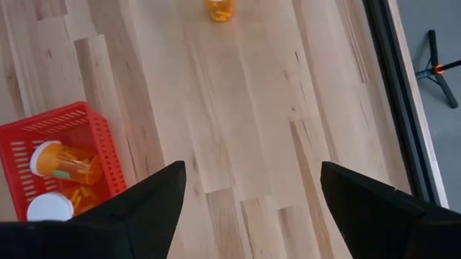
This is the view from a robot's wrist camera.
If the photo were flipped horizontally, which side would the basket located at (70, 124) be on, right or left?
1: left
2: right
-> 2
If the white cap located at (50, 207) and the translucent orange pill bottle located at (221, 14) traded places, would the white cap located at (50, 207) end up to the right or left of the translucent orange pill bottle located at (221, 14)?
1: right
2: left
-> 1
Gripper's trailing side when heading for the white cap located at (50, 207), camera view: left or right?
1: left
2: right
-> 2
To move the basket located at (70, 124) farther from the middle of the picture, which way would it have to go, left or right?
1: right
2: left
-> 2
